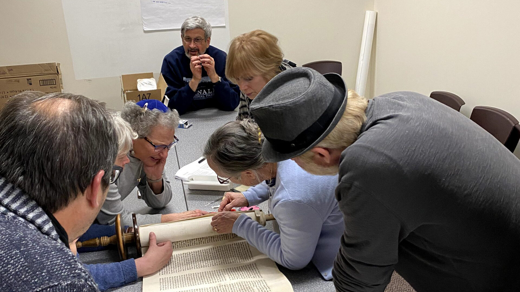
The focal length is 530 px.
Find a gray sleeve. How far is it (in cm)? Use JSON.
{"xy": [369, 220], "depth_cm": 144.4}
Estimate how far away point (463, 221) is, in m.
1.467
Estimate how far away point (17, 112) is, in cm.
126.0
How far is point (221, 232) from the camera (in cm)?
197.5
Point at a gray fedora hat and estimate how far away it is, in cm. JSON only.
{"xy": [298, 110], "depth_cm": 147.3}
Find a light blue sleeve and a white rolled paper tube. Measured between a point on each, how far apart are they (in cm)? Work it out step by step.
Light blue sleeve: at (289, 236), depth ≈ 175.5 cm
White rolled paper tube: at (181, 229), depth ≈ 196.2 cm
Offset in the image plane ≈ 38.7 cm
Depth offset = 196.2 - 175.5 = 20.7 cm
Straight-line distance = sqrt(offset in the image plane^2 + depth offset^2) = sqrt(38.7^2 + 20.7^2) = 43.9 cm
